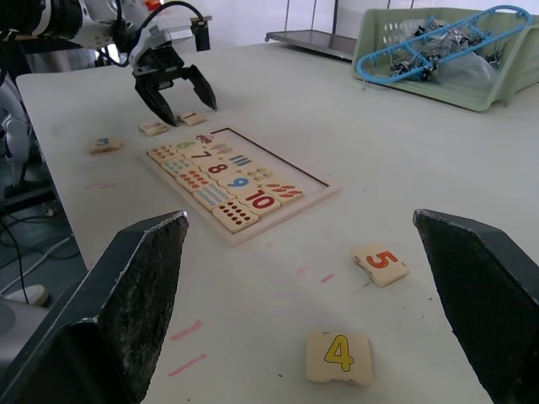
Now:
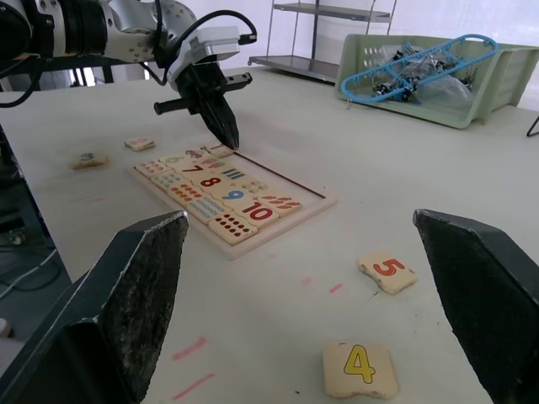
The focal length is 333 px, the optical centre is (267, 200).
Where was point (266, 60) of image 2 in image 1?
[284, 36]
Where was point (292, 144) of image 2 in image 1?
[302, 128]
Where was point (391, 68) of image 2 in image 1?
[411, 45]
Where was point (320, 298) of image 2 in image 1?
[311, 288]
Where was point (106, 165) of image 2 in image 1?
[120, 150]
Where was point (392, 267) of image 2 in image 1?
[385, 259]
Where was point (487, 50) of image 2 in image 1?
[518, 24]
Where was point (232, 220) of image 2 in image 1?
[234, 208]
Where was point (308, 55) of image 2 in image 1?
[329, 30]
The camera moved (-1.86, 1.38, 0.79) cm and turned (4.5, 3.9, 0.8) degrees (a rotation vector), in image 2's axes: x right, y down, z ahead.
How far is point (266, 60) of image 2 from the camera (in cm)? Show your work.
Match in image 1: (284, 36)
Lens distortion: small
With the camera's turn undone = (284, 36) rotated by (-4.5, -3.9, -0.8) degrees = (259, 67)
Shift in x = 259 - 266 = -7 px, too small to triangulate
Depth ≈ 86.9 cm
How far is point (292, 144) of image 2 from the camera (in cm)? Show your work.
Match in image 1: (302, 128)
Lens distortion: small
With the camera's turn undone = (302, 128) rotated by (-4.5, -3.9, -0.8) degrees = (278, 155)
Shift in x = 278 - 292 = -14 px
Pixels from centre = 278 - 267 = 11 px
Depth = (focal length * move right - pixels from centre * move ahead) / shift = (333 * (-1.86) - 11 * 0.79) / (-14) = (-619.38 - 8.69) / (-14) = -628.07 / (-14) = 44.9 cm
